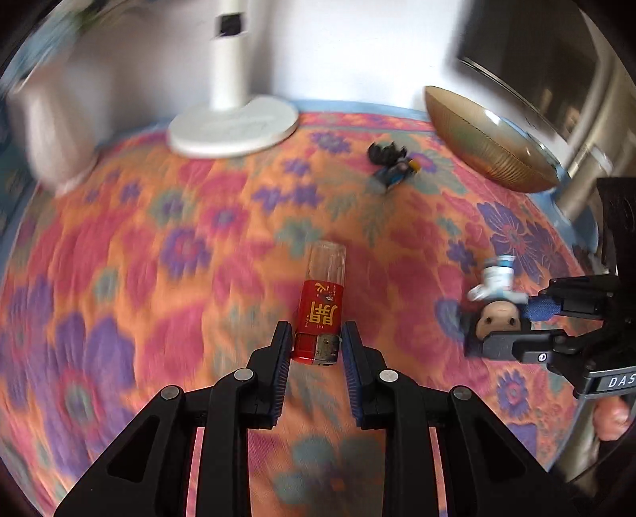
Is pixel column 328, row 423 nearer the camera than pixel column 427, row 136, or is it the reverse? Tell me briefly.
The nearer one is pixel column 328, row 423.
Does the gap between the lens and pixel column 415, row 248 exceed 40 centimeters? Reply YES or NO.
NO
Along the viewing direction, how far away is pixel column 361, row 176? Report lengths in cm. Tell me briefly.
I'd estimate 22.3 centimeters.
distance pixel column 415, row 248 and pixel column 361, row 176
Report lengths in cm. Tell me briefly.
They're about 8.9 centimeters apart.
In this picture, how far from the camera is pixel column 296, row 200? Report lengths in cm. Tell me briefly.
Approximately 19.0 centimeters.
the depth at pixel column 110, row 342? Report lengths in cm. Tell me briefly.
Maybe 10.1 centimeters.
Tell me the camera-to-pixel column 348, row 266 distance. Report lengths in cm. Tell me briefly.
The depth is 16.0 centimeters.
